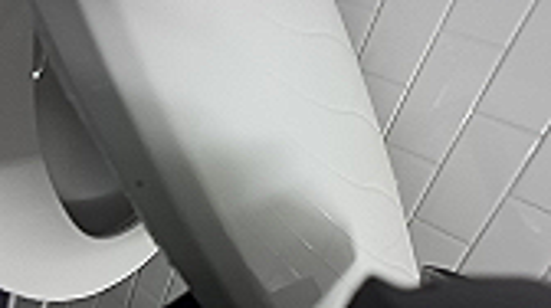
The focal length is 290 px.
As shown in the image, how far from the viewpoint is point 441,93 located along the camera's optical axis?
375 mm

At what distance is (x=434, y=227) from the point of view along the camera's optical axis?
0.394 meters

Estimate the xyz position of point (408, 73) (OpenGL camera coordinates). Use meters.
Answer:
(0.180, 0.116, -0.387)

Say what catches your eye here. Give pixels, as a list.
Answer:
- bowl (73, 237)
- lid (247, 122)

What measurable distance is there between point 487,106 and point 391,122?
0.358ft

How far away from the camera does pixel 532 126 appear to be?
0.341m

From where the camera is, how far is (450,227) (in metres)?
0.386

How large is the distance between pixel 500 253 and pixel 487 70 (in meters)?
0.227

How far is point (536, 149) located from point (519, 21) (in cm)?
14.8

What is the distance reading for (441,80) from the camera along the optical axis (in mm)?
373

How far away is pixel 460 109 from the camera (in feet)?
1.209

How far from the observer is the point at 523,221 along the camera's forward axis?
0.353m

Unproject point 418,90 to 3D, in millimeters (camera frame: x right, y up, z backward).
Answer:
(192, 94, -385)

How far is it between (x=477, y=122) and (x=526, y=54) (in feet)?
0.289

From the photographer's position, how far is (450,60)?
0.366 meters
